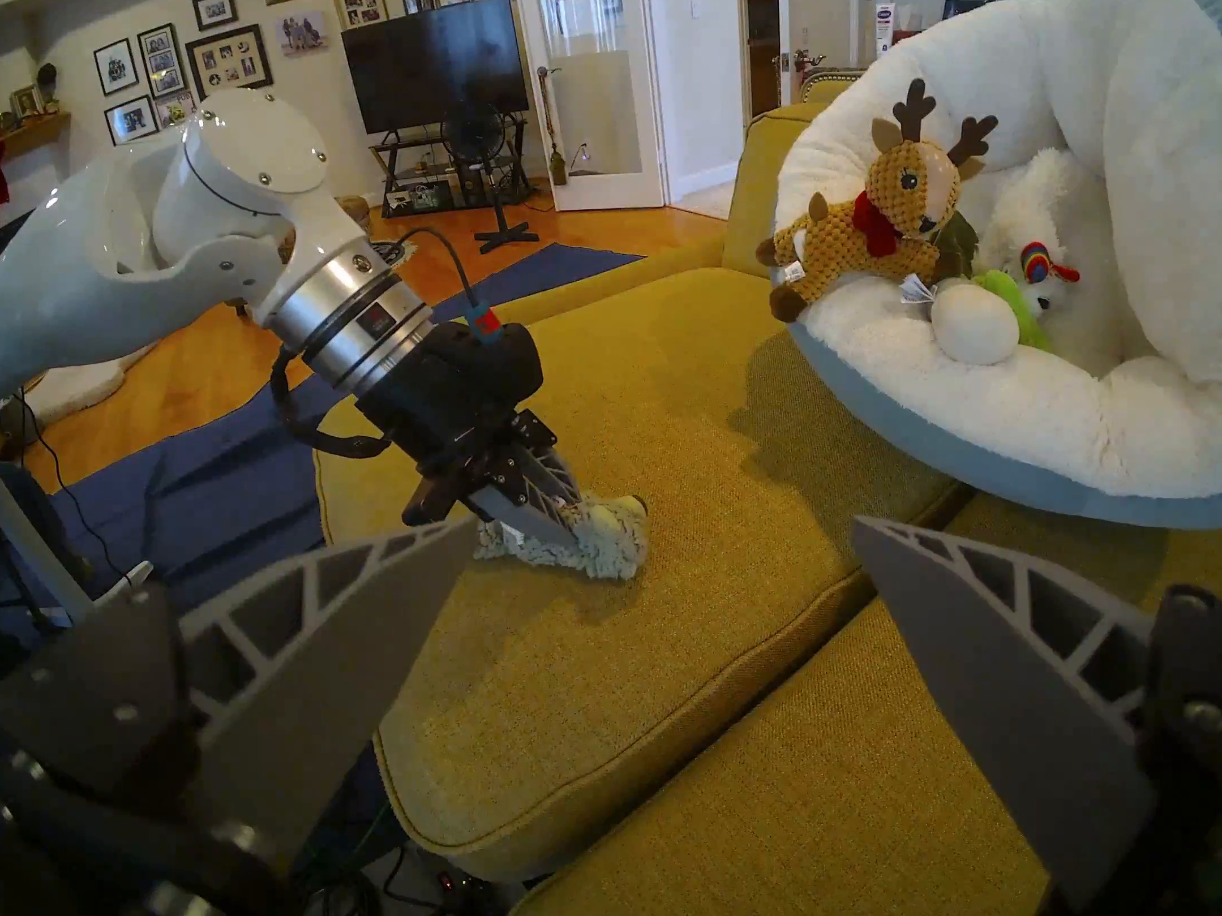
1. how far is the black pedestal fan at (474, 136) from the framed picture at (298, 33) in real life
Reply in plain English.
As the crow flies, the framed picture at (298, 33) to the black pedestal fan at (474, 136) is 74 in.
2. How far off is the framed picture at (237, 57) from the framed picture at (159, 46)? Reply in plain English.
The estimated distance from the framed picture at (237, 57) to the framed picture at (159, 46) is 24 in.
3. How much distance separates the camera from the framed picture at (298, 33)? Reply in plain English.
The camera is separated from the framed picture at (298, 33) by 149 in.
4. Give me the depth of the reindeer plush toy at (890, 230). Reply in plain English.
The depth of the reindeer plush toy at (890, 230) is 16 in.
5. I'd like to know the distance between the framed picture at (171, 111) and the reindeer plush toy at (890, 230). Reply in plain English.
The direct distance between the framed picture at (171, 111) and the reindeer plush toy at (890, 230) works out to 208 in.
